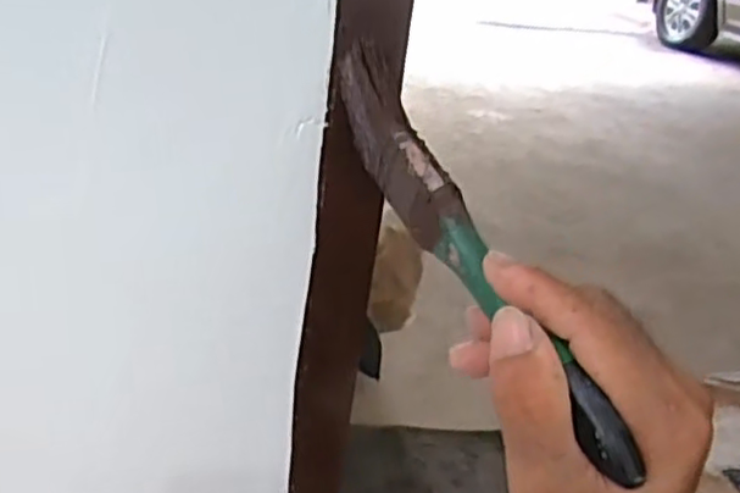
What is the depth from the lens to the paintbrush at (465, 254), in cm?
30.4
